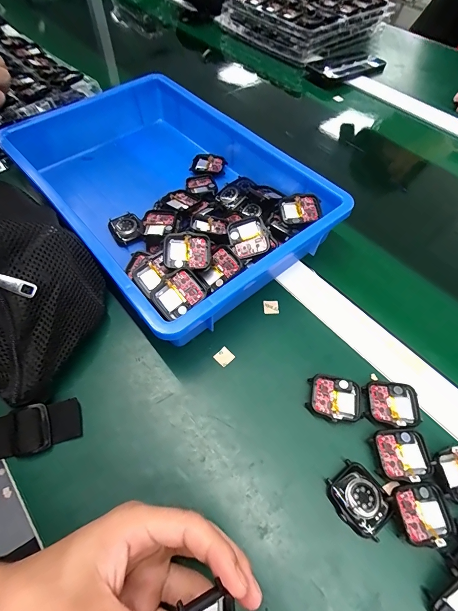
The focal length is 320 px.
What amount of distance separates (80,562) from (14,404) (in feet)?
0.462

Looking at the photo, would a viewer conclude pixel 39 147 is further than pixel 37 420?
Yes

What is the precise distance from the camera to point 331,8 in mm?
678

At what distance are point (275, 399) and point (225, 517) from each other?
3.97 inches

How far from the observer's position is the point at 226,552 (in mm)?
179

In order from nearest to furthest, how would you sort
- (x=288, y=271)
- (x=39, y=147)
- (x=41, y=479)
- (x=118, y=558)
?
(x=118, y=558), (x=41, y=479), (x=288, y=271), (x=39, y=147)

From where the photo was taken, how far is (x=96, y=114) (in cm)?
45.4

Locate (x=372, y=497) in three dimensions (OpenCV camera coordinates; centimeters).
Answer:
(10.8, 14.5, 24.4)

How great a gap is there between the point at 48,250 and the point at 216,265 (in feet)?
0.483

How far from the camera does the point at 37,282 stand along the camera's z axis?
0.882ft

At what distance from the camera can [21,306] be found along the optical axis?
261 millimetres

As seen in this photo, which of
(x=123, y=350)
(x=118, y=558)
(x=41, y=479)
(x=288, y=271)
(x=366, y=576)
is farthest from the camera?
(x=288, y=271)

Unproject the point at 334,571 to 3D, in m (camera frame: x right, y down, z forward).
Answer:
(0.075, 0.189, 0.230)

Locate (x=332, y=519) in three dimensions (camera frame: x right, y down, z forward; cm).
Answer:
(7.9, 16.3, 24.6)

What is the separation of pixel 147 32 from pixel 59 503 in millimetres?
1349

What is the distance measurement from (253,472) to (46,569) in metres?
0.147

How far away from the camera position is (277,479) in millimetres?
260

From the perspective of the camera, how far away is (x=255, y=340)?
0.326 metres

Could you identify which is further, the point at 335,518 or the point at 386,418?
the point at 386,418

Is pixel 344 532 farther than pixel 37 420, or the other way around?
pixel 37 420

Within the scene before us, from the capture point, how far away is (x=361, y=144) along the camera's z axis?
108.6 cm

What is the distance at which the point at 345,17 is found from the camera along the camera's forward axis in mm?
651

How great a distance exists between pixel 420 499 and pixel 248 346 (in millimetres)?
182
